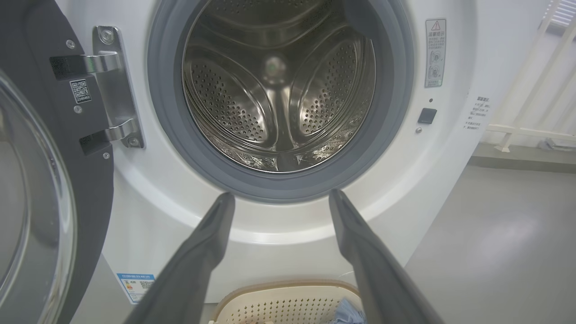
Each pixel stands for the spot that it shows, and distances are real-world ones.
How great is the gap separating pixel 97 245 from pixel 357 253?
12.08 inches

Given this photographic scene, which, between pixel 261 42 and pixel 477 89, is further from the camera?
pixel 261 42

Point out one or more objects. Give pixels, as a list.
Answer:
- washing machine door [35,203]

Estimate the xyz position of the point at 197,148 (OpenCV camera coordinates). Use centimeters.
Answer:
(-12.8, -3.7, 31.1)

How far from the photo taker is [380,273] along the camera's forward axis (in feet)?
0.216

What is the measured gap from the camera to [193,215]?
1.186 feet

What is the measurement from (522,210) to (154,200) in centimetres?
146.4

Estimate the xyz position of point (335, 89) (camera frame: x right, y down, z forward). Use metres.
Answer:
(0.127, -0.229, 0.593)

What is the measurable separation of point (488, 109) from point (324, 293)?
1.373ft

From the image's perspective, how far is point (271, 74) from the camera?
57.8 cm

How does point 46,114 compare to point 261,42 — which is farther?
point 261,42

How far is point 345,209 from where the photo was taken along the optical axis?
92 millimetres

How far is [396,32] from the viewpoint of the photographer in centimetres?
25.6

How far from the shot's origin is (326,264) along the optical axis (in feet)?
1.467

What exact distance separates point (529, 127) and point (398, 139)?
1753 millimetres

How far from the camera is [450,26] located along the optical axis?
258mm

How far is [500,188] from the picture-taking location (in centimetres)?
114.9
